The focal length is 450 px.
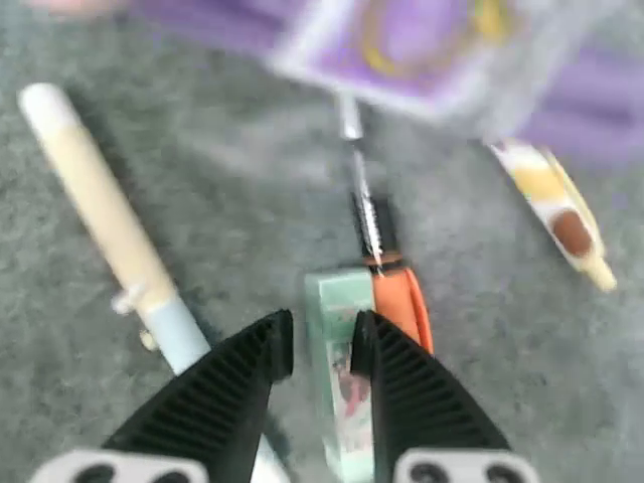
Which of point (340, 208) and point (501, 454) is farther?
point (340, 208)

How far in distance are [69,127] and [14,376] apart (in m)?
0.08

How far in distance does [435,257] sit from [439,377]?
0.154 ft

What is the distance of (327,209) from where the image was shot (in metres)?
0.14

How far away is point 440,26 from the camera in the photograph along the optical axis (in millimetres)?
132

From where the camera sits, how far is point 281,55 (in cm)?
13.3

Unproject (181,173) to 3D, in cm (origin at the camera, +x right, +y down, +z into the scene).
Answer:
(-4.4, -2.0, 13.5)

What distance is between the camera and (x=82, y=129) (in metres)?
0.13

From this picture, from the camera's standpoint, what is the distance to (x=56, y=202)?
0.14m

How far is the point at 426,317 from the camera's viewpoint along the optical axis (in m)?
0.13

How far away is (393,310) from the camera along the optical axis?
0.13 metres

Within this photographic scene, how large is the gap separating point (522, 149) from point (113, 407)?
0.14m

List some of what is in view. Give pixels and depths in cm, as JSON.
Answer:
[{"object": "purple pouch", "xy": [403, 51], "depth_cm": 13.3}, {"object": "white pen", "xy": [102, 211], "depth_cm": 12.5}, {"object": "cream pen", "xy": [558, 215], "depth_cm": 12.9}]

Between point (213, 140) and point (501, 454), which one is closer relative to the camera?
point (501, 454)

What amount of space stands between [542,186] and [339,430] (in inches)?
3.55

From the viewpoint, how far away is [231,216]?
136mm

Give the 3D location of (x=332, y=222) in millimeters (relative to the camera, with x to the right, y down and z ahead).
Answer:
(0, -6, 136)
